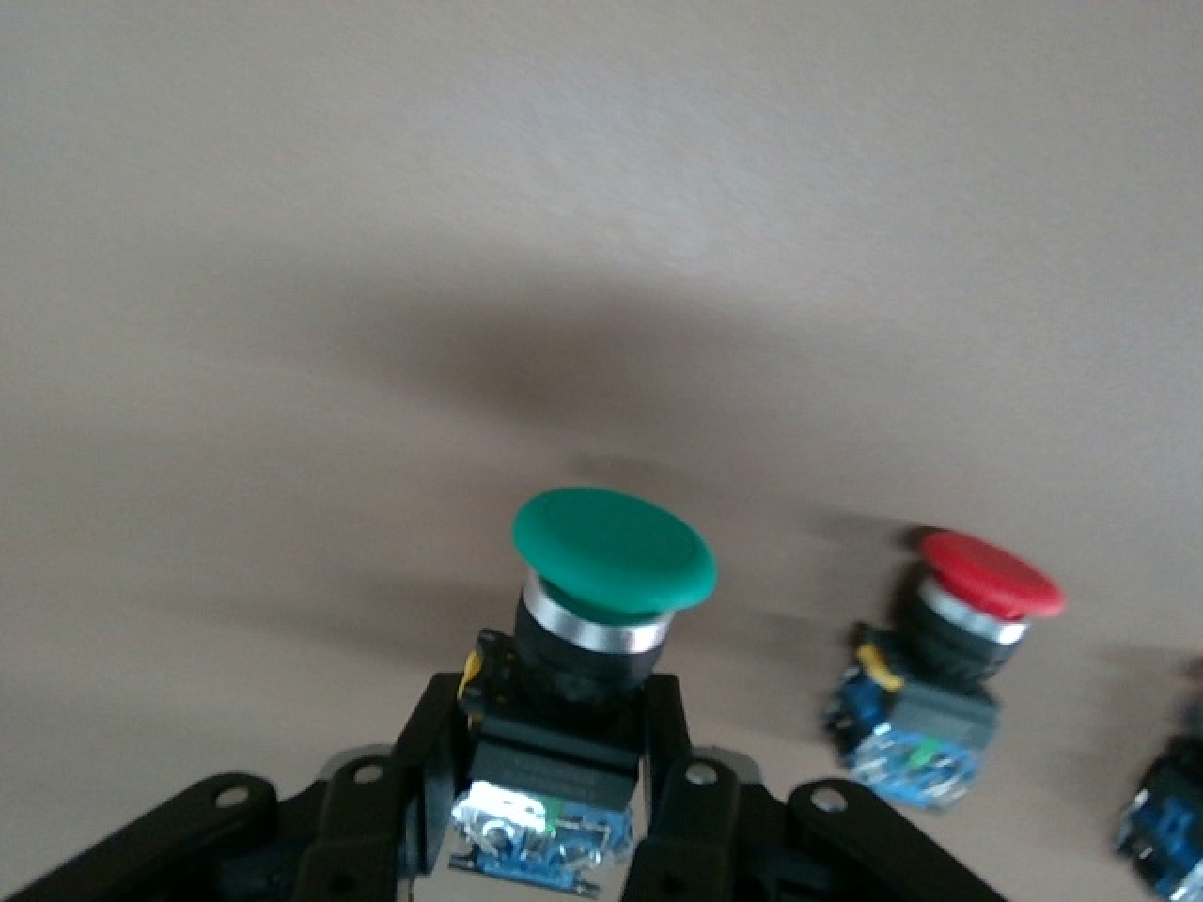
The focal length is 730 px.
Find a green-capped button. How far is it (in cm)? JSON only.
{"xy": [628, 562], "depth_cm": 13.3}
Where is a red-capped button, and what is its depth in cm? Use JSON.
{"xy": [974, 572], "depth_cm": 20.4}
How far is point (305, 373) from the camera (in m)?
0.213
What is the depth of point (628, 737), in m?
0.140
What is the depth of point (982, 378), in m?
0.212
